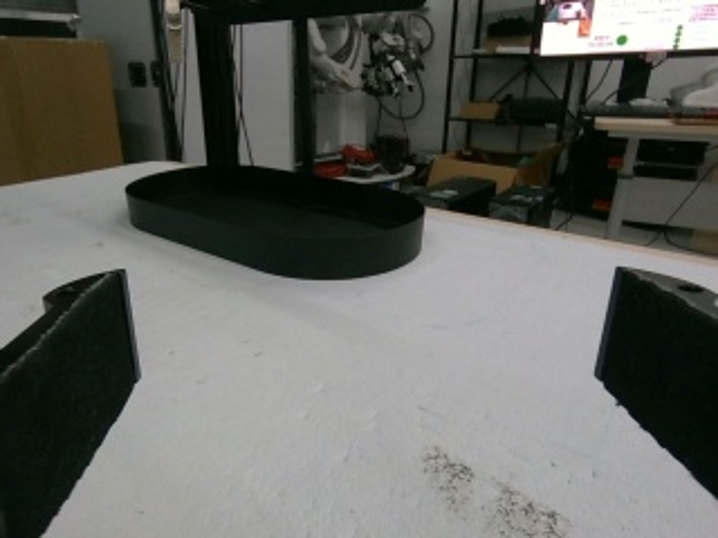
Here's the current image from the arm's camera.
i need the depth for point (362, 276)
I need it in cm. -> ~32.9 centimeters
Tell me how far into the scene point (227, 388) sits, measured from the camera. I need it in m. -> ~0.213 meters
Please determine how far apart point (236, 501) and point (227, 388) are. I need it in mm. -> ~62 millimeters
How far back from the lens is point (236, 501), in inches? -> ~6.2 inches
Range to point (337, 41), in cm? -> ~254.0 centimeters
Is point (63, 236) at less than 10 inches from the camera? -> no
